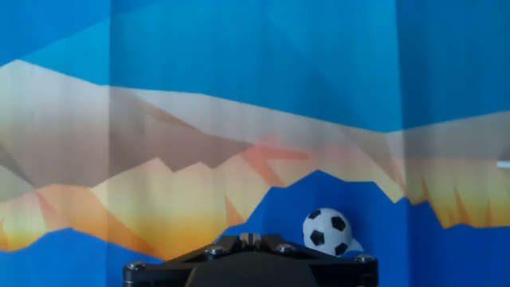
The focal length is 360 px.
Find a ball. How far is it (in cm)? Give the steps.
Location: (327, 231)
Opposite edges: (304, 223), (352, 238)
Apparent span = √((352 − 304)² + (238 − 223)²) = 50 px
Actual span ≈ 3.4 cm
Distance = focal length × actual span / apparent span = 360 × 3.4 / 50 = 24.5 cm
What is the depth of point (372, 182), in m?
0.28
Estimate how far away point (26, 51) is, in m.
0.29
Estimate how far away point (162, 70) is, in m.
0.29
